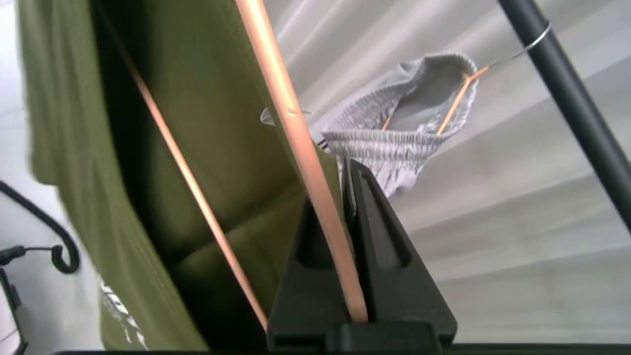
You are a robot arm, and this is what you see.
range delta the spot at (556,250) minus the spot at (598,26): 118 millimeters
distance camera to the spot at (594,194): 753 millimeters
proximity winner the spot at (22,227) vs the spot at (395,22): the spot at (22,227)
the spot at (454,218) depth: 999 millimeters
the spot at (395,22) → the spot at (568,337) length: 1049 millimeters
depth to the spot at (568,337): 828 millimeters
d(the spot at (594,194), the spot at (22,227)): 1486 millimeters
